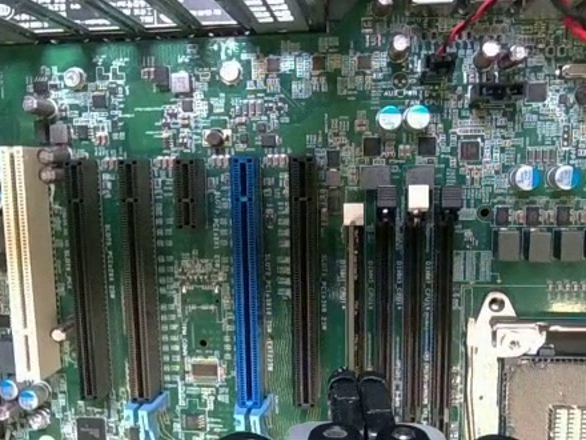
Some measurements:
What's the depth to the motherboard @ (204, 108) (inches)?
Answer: The depth is 7.5 in.
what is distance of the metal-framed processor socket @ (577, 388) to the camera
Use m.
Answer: The camera is 0.180 m from the metal-framed processor socket @ (577, 388).
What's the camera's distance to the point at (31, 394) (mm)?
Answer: 201 mm, roughly.
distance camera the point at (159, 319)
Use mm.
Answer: Estimated at 200 mm.
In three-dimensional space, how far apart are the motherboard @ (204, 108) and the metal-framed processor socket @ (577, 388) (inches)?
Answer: It comes to 6.5 in.
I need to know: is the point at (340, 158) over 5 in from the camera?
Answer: Yes
